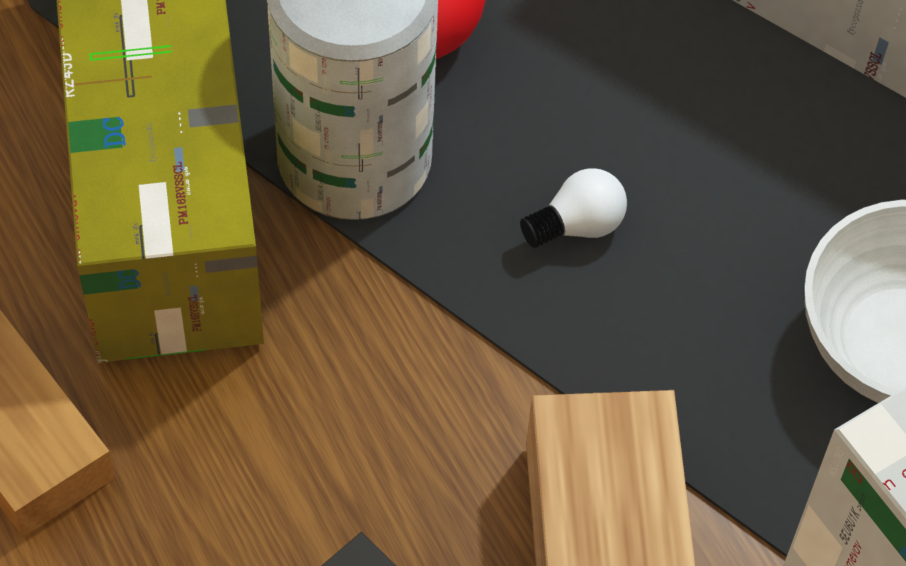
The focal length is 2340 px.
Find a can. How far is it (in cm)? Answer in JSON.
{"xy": [353, 101], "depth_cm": 91.0}
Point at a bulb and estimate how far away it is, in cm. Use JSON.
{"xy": [579, 209], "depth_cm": 96.7}
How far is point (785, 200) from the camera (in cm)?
100.1
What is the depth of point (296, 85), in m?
0.914
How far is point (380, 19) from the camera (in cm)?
89.2
